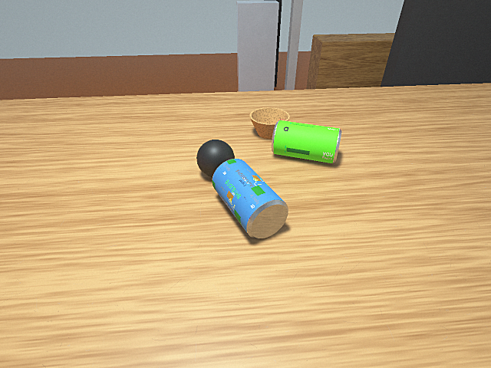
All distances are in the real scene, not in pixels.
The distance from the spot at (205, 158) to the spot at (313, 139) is 196mm.
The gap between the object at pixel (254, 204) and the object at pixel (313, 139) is 96mm.
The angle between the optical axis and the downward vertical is 52°.
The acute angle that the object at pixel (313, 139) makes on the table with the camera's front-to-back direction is 72°.
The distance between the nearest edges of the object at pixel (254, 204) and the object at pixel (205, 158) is 23mm.
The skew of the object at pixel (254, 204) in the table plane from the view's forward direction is 29°.
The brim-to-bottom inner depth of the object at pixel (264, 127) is 38mm.
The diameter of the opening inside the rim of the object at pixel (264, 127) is 78mm.
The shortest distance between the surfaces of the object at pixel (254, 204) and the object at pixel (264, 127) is 153mm.
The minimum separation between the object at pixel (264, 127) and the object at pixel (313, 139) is 7mm.
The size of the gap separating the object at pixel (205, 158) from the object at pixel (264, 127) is 109mm.
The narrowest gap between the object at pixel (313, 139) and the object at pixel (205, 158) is 81mm.
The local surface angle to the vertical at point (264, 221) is 0°.
